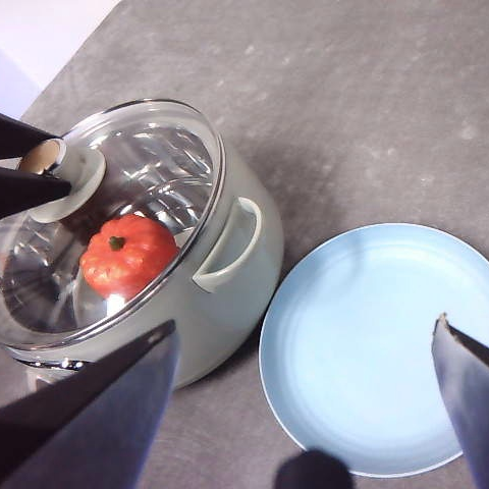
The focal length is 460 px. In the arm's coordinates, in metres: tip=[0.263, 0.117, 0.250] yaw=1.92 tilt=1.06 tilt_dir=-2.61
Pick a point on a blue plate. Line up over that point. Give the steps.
Blue plate: at (354, 418)
Spot straight below the gripper: (410, 485)
Gap right in the image ≈ 0.019 m, ignoring height (the point only appears left of the landing spot because of the viewpoint)
Gap up in the image ≈ -0.036 m, ignoring height (the point only appears above the landing spot because of the viewpoint)
Image right, in the arm's axes = (cos(yaw), sin(yaw)) = (cos(1.92), sin(1.92)) = (-0.342, 0.940)
Image up, in the arm's axes = (-sin(yaw), cos(yaw)) = (-0.940, -0.342)
Move = gap right * image right + gap up * image up = 0.019 * (-0.342, 0.940) + (-0.036) * (-0.940, -0.342) = (0.027, 0.030) m
Target = tip + move = (0.263, 0.117) + (0.027, 0.030) = (0.290, 0.147) m
Distance to move = sqrt(0.027^2 + 0.030^2) = 0.040 m
Already lined up (within 0.02 m)? 0.040 >= 0.02, so no
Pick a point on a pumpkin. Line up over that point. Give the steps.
Pumpkin: at (131, 249)
Spot straight below the gripper: (410, 485)
Gap right in the image ≈ -0.191 m
Gap up in the image ≈ 0.164 m
Image right, in the arm's axes = (cos(yaw), sin(yaw)) = (cos(1.92), sin(1.92)) = (-0.342, 0.940)
Image up, in the arm's axes = (-sin(yaw), cos(yaw)) = (-0.940, -0.342)
Move = gap right * image right + gap up * image up = -0.191 * (-0.342, 0.940) + 0.164 * (-0.940, -0.342) = (-0.089, -0.236) m
Target = tip + move = (0.263, 0.117) + (-0.089, -0.236) = (0.174, -0.119) m
Distance to move = sqrt((-0.089)^2 + (-0.236)^2) = 0.252 m
Already lined up (within 0.02 m)? 0.252 >= 0.02, so no
